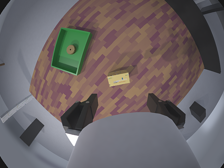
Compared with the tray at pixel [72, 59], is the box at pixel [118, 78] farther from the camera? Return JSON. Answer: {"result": false}
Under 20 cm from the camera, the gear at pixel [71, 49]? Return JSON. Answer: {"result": false}
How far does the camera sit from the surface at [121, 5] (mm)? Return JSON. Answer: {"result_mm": 258}
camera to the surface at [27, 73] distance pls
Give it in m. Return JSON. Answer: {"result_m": 1.109}
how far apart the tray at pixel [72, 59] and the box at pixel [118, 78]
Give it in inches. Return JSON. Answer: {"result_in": 8.9}
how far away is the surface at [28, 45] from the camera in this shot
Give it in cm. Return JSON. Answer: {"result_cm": 93.8}
